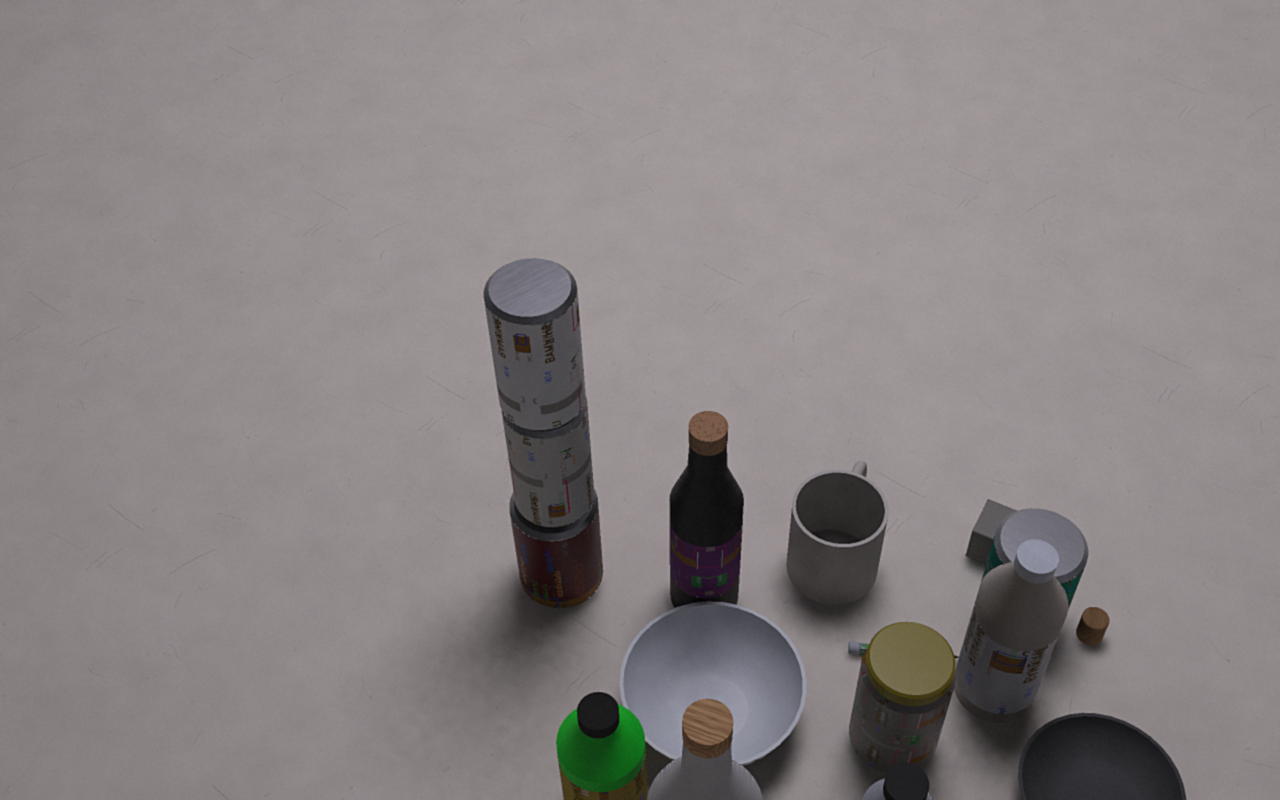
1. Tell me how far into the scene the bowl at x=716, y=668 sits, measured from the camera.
1184 millimeters.
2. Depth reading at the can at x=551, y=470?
1092 millimeters.
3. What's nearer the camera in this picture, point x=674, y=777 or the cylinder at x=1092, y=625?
Point x=674, y=777.
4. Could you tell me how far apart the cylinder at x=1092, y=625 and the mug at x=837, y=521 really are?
232 millimeters.
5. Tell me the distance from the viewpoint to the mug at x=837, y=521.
1264 millimeters.
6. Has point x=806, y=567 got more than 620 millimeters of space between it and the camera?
Yes.
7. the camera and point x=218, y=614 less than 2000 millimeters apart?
Yes.
